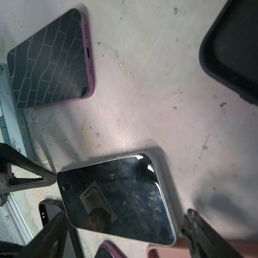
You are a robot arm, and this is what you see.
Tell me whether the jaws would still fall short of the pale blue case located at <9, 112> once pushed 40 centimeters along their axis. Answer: no
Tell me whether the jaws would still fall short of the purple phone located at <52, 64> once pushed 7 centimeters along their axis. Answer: yes
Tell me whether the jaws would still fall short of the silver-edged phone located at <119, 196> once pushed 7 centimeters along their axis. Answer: no
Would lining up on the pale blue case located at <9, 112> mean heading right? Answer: no
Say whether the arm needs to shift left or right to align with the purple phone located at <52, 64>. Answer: left
